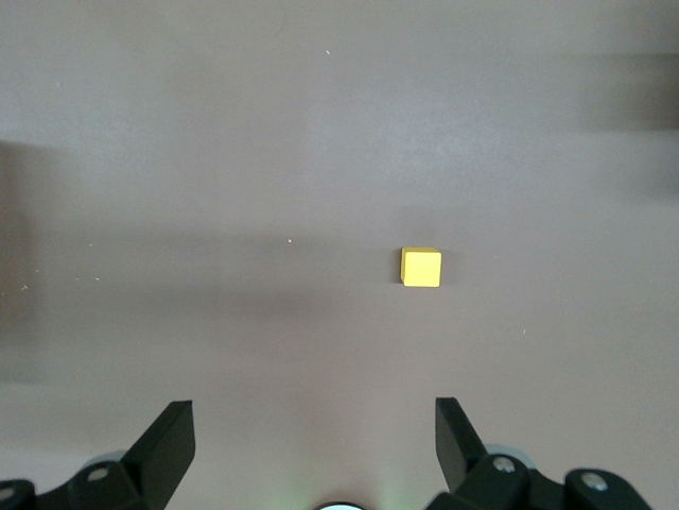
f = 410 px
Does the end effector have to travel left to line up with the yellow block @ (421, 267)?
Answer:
nope
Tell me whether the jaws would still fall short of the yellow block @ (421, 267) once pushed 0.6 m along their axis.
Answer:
nope
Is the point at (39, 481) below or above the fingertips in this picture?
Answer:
below
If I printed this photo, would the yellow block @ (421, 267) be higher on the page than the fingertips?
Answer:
yep
